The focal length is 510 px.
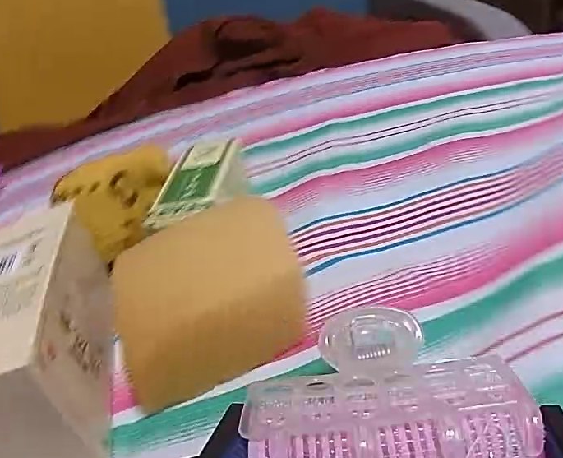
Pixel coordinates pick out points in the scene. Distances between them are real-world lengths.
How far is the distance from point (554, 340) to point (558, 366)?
0.01 meters

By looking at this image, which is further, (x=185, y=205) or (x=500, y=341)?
(x=185, y=205)

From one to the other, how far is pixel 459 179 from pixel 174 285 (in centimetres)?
15.1

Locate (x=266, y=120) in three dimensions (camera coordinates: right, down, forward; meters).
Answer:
(-0.012, -0.076, 0.352)

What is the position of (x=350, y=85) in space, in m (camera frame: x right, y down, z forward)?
(0.050, -0.110, 0.376)

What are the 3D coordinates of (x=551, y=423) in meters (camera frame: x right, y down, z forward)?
(0.058, 0.043, 0.093)

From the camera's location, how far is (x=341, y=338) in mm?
135

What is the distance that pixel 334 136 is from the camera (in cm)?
30.9

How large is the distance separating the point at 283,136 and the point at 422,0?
49.0 cm

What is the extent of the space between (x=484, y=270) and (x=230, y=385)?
0.10 m

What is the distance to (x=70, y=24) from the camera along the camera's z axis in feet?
2.73

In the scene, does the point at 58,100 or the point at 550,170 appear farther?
the point at 58,100

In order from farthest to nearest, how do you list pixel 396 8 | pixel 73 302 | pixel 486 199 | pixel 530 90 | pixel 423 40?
pixel 396 8
pixel 423 40
pixel 530 90
pixel 486 199
pixel 73 302

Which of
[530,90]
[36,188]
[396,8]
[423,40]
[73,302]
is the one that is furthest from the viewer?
[396,8]

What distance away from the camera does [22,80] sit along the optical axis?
2.813 feet

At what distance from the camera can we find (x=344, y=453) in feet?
0.32

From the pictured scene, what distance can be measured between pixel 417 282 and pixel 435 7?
58.0 cm

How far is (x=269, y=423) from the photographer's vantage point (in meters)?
0.10

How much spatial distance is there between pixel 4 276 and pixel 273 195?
0.477ft

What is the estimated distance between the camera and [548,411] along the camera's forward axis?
0.10 meters

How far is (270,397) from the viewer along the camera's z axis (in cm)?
11.3

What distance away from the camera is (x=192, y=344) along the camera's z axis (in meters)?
0.16

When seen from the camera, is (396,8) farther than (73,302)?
Yes
